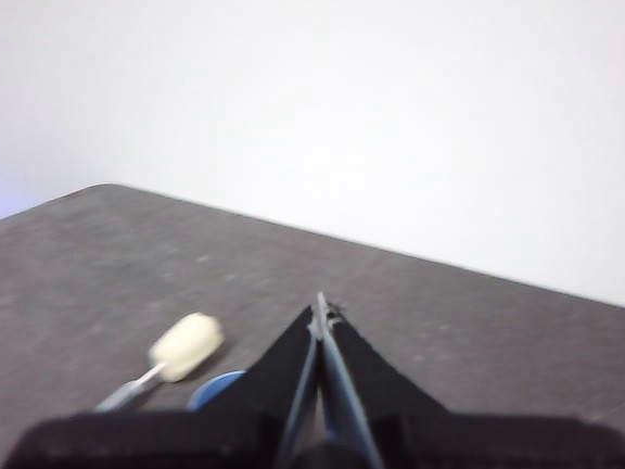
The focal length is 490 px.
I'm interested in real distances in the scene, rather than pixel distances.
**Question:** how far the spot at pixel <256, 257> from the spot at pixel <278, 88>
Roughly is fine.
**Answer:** ~30 cm

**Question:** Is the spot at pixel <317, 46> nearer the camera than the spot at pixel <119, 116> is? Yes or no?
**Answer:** Yes

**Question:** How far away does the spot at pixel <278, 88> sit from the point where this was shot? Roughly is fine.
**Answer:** ~85 cm

